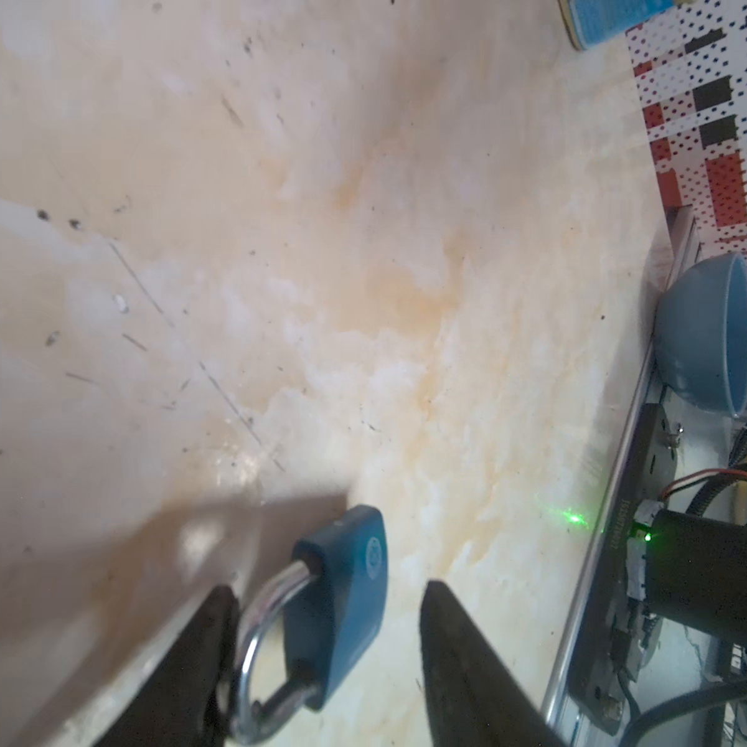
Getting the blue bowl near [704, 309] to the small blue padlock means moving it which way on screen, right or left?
left
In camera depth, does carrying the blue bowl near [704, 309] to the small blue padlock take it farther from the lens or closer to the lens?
closer
